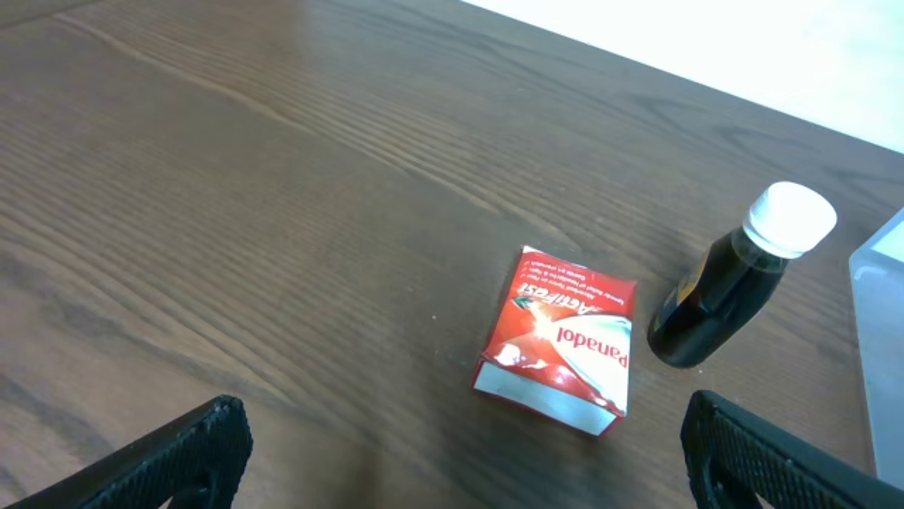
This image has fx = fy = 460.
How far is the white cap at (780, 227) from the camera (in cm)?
20.6
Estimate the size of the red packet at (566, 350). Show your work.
Actual span ~ 8.2 cm
Edges: (542, 413), (597, 273)
Span in the image = sqrt((597 - 542)**2 + (413 - 273)**2) = 150 px
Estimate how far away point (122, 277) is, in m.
0.251
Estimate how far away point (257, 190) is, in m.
0.311
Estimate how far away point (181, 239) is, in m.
0.274
